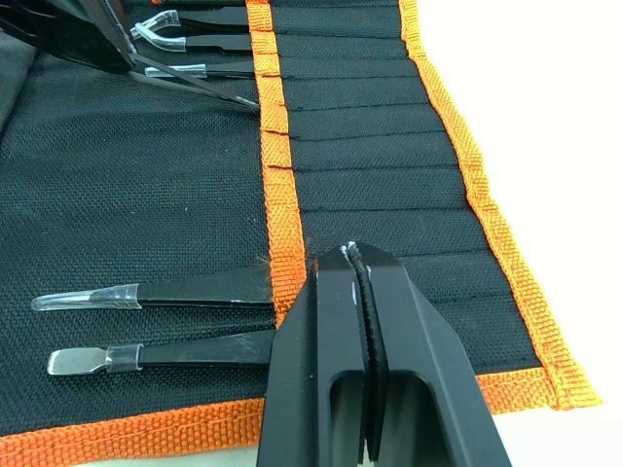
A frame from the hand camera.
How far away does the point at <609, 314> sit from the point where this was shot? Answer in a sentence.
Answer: From where the picture was taken, the point at <609, 314> is about 4.2 in away.
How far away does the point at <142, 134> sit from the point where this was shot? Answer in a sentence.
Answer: From where the picture was taken, the point at <142, 134> is about 5.4 in away.
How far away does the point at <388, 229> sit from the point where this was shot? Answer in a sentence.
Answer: From where the picture was taken, the point at <388, 229> is about 4.7 in away.
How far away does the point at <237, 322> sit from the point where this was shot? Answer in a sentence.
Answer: From where the picture was taken, the point at <237, 322> is about 4.0 in away.
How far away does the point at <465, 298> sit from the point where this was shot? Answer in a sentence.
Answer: From where the picture was taken, the point at <465, 298> is about 4.2 in away.
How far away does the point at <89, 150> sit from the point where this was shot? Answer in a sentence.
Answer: From where the picture was taken, the point at <89, 150> is about 5.2 in away.
